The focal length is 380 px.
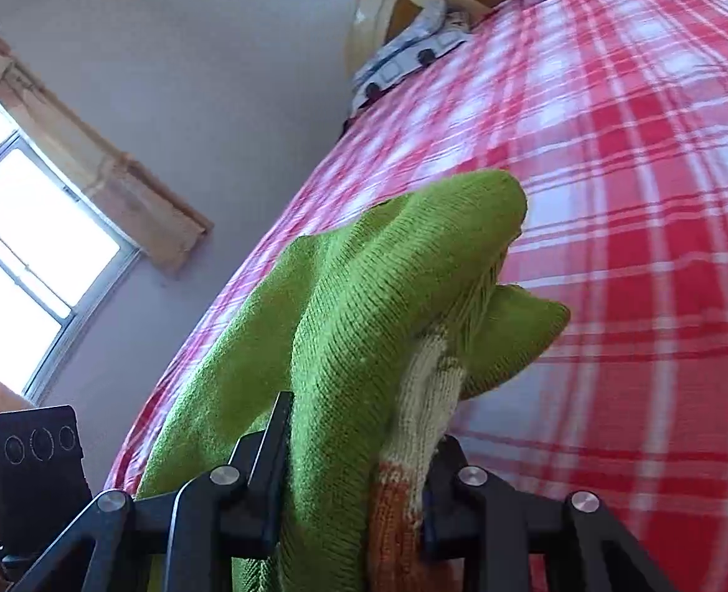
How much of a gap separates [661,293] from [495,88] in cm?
50.4

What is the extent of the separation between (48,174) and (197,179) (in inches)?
31.62

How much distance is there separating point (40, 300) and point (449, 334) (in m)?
1.872

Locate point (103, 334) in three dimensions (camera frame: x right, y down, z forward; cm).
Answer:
(-115.4, 17.1, 141.0)

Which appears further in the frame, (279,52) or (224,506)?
(279,52)

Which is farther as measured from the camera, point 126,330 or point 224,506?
point 126,330

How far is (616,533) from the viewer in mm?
53

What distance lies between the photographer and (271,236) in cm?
96.1

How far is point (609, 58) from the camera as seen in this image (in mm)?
324

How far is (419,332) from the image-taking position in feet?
0.305

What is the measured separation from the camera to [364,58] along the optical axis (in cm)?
161.3

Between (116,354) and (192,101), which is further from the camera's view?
(192,101)

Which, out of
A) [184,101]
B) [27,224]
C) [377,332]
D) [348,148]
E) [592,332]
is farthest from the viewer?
[184,101]

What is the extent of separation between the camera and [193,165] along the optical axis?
5.585 ft

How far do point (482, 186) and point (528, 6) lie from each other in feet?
3.919

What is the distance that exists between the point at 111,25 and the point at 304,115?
4.520 ft

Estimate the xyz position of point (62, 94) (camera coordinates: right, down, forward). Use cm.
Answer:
(-148.3, -102.1, 126.1)

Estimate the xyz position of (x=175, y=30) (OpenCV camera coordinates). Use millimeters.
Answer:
(-1122, -1634, 1715)

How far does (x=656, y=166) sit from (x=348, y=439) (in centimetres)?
26.6

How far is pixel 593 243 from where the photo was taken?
0.205m

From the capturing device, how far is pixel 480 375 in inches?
4.23

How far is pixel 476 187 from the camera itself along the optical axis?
0.111 metres

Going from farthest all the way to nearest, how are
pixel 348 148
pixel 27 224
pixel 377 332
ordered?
1. pixel 27 224
2. pixel 348 148
3. pixel 377 332
